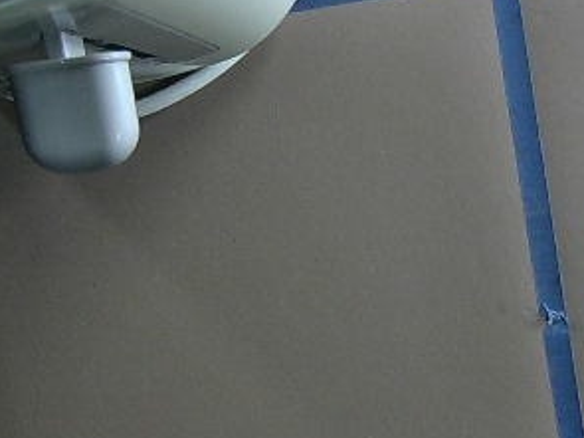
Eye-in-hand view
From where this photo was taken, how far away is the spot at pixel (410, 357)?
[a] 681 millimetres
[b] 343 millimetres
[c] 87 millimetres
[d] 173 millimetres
b
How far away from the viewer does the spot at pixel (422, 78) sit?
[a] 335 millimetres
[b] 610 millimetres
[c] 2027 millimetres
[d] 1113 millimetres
a
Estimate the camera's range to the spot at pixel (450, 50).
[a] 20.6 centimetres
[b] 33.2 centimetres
b
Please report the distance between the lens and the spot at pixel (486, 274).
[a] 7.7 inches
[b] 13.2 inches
b
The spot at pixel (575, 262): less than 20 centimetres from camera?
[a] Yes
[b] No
b
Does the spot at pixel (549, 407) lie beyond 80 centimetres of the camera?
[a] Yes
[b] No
b
